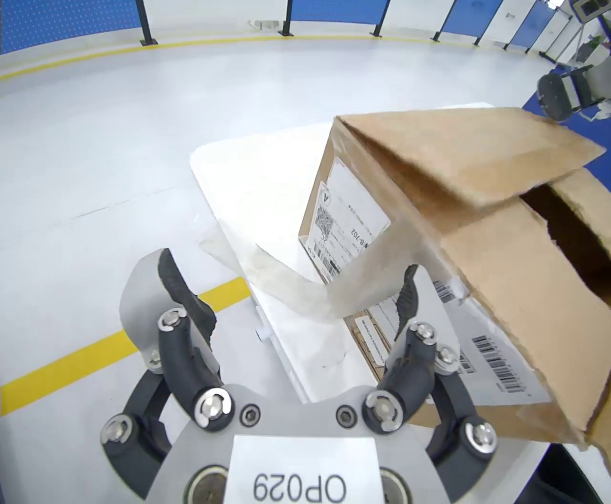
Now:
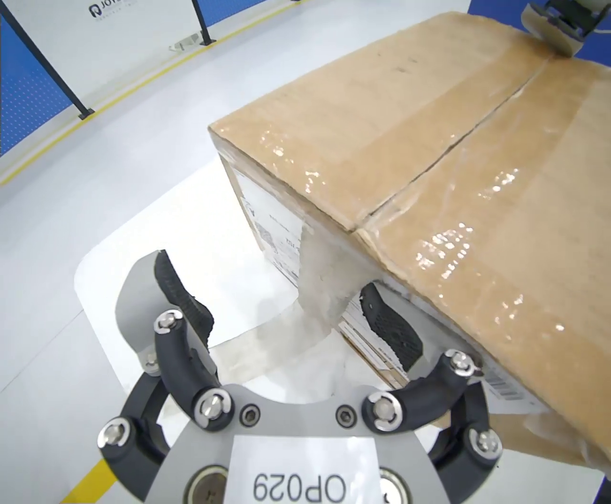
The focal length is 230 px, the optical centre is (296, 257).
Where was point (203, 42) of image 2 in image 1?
[281, 31]
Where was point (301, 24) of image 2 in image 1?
[372, 57]
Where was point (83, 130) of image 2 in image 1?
[141, 55]
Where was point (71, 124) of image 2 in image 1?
[131, 45]
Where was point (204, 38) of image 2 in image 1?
[284, 28]
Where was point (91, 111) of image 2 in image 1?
[154, 42]
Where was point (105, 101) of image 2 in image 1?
[170, 40]
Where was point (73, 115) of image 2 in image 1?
[135, 37]
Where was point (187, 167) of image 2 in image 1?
[232, 130]
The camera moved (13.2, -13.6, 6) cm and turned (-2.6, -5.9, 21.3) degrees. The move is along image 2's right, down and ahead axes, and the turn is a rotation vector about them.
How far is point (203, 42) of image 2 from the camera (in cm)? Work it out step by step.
In image 1: (281, 31)
Lens distortion: too large to triangulate
Estimated depth ≈ 224.1 cm
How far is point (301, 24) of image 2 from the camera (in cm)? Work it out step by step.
In image 1: (372, 57)
Lens distortion: too large to triangulate
Estimated depth ≈ 215.4 cm
